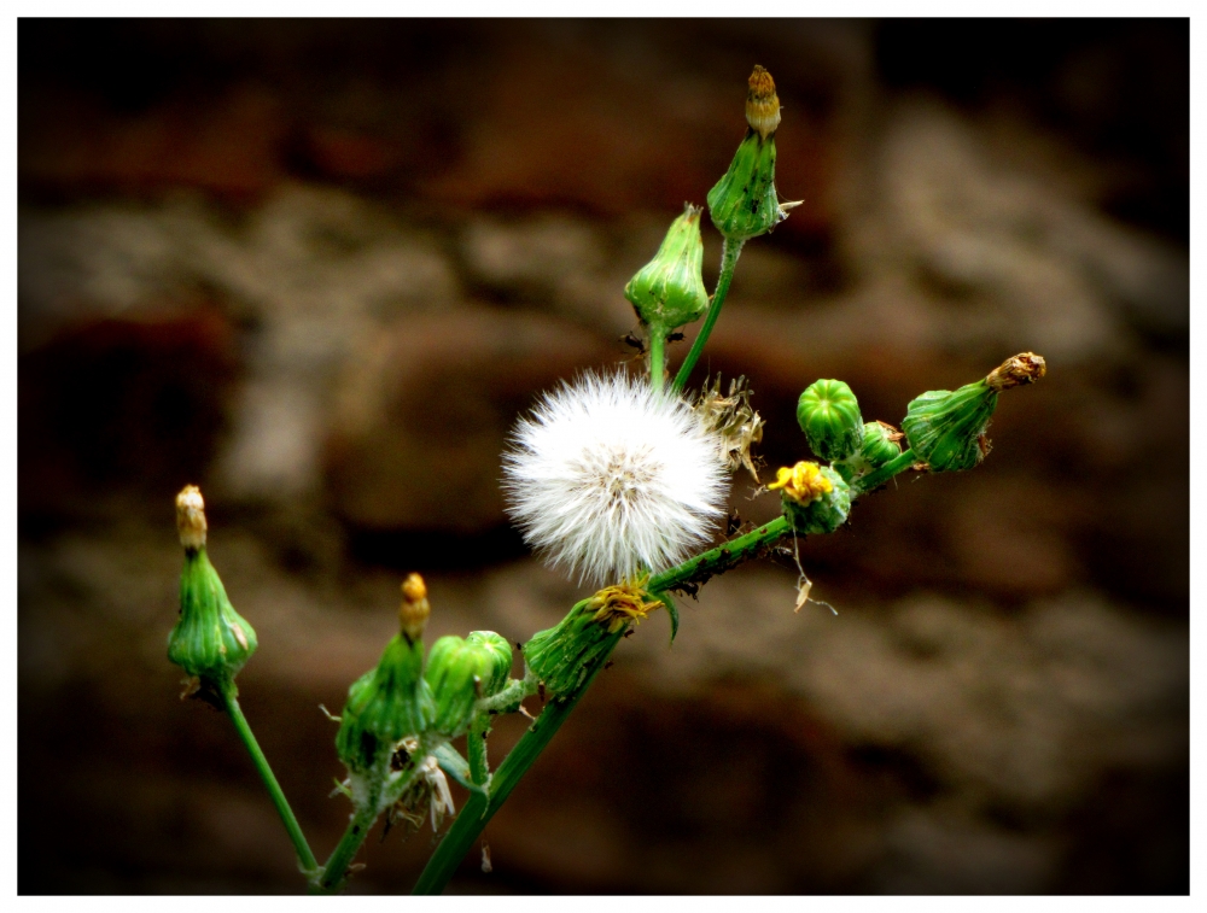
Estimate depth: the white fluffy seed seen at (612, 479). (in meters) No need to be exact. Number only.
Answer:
0.15
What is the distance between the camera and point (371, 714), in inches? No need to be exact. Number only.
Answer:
5
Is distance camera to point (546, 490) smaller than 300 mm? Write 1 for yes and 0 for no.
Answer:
1
